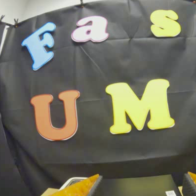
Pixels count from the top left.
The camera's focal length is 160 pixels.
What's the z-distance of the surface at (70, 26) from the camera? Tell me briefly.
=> It's 1036 mm away.
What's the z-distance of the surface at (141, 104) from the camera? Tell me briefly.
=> It's 856 mm away.
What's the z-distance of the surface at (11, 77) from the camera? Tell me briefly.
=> It's 1073 mm away.
